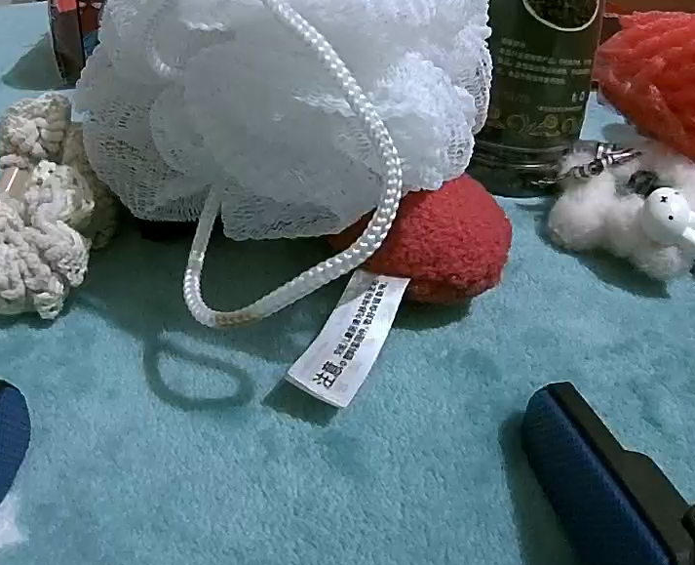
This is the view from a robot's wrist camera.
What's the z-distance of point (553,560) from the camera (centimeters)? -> Estimated at 9 centimeters.
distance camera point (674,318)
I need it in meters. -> It's roughly 0.15 meters from the lens.
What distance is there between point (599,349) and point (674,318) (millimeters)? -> That's roughly 30 millimeters.
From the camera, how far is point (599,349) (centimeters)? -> I'd say 14 centimeters.
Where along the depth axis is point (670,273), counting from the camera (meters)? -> 0.15 meters.
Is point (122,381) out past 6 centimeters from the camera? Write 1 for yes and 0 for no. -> 1
